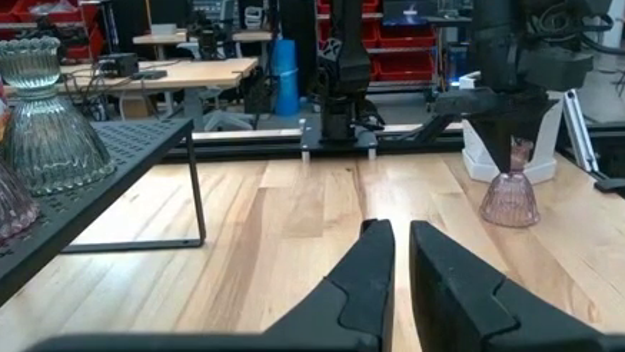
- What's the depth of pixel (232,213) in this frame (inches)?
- Around 23.1 in.
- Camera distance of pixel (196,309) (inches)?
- It's 16.1 in away.
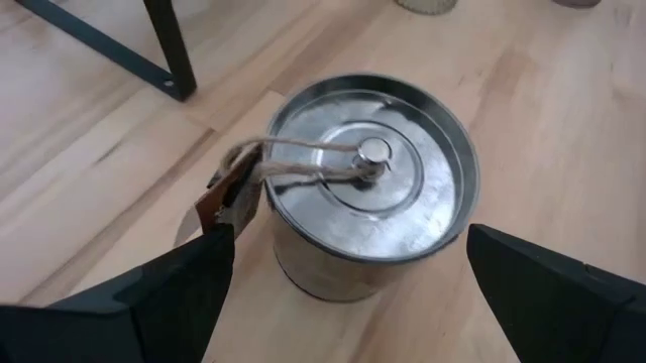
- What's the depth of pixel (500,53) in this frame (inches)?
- Around 11.1 in.
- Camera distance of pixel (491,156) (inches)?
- It's 9.1 in away.
